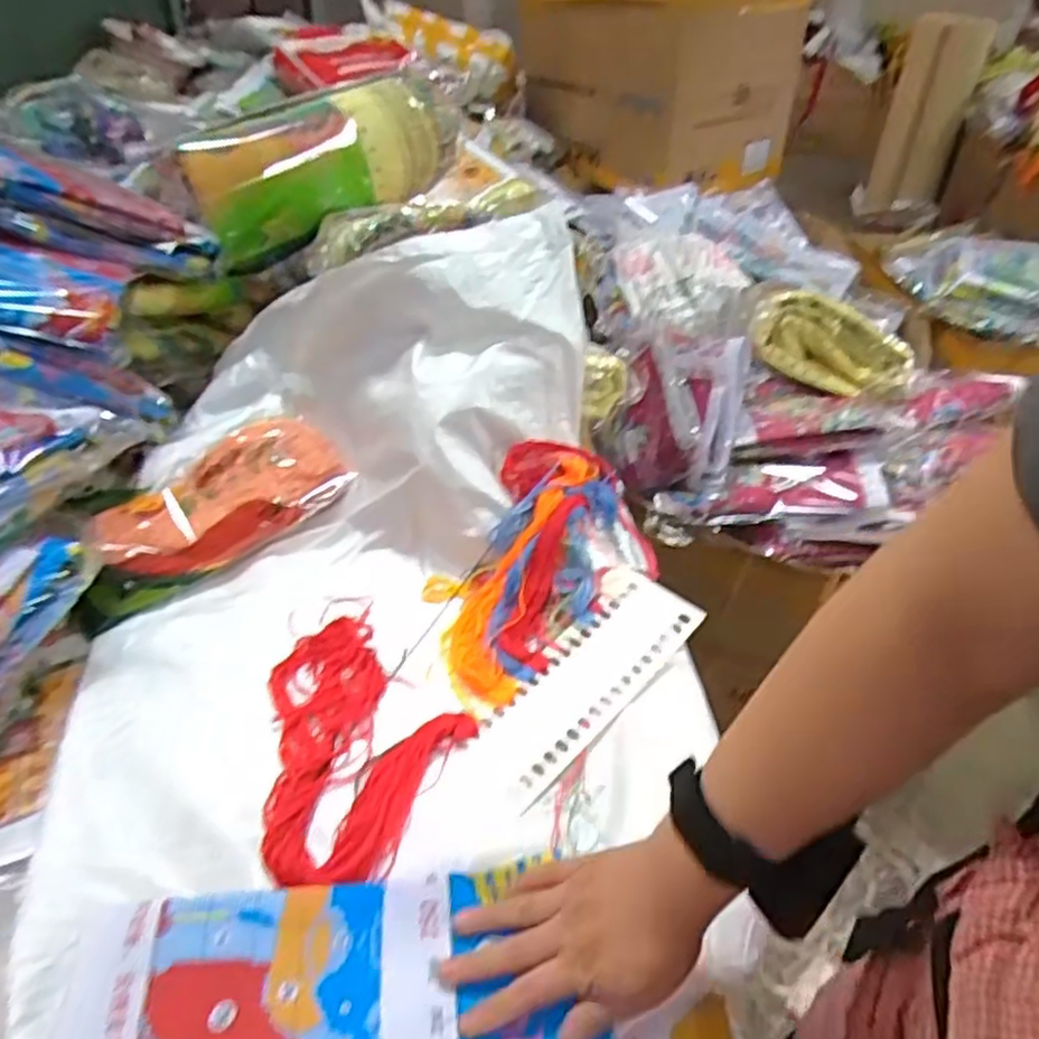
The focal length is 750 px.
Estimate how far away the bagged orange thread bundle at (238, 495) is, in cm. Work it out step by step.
Opposite edges: (102, 566), (321, 431)
Physical size ~ 25.1 cm
Apparent size = sqrt((321 - 102)**2 + (566 - 431)**2) = 257 px
Distance = focal length * physical size / apparent size = 750 * 25.1 / 257 = 73.2 cm
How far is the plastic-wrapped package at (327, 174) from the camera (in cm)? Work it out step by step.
Opposite edges: (200, 218), (450, 108)
Physical size ~ 30.7 cm
Apparent size = sqrt((450 - 200)**2 + (218 - 108)**2) = 273 px
Distance = focal length * physical size / apparent size = 750 * 30.7 / 273 = 84.3 cm
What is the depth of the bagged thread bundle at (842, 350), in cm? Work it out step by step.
Opposite edges: (751, 312), (913, 376)
Physical size ~ 29.0 cm
Apparent size = sqrt((913 - 751)**2 + (376 - 312)**2) = 174 px
Distance = focal length * physical size / apparent size = 750 * 29.0 / 174 = 125.0 cm
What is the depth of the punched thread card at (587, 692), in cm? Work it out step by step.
Opposite edges: (670, 591), (497, 803)
Physical size ~ 23.1 cm
Apparent size = sqrt((670 - 497)**2 + (803 - 591)**2) = 274 px
Distance = focal length * physical size / apparent size = 750 * 23.1 / 274 = 63.2 cm
